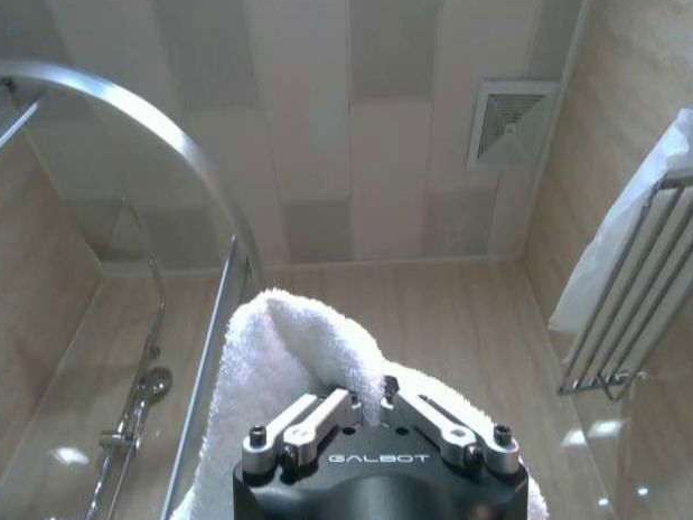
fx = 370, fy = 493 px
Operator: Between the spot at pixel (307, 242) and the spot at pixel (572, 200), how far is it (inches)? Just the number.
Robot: 39
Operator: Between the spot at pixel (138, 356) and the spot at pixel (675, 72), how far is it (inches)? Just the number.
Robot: 71
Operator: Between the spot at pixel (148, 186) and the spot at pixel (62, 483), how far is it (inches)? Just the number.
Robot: 32
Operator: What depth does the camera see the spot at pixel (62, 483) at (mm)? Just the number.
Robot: 1166
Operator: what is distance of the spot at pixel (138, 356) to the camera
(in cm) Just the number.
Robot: 145
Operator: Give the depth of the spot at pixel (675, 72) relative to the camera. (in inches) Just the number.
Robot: 32
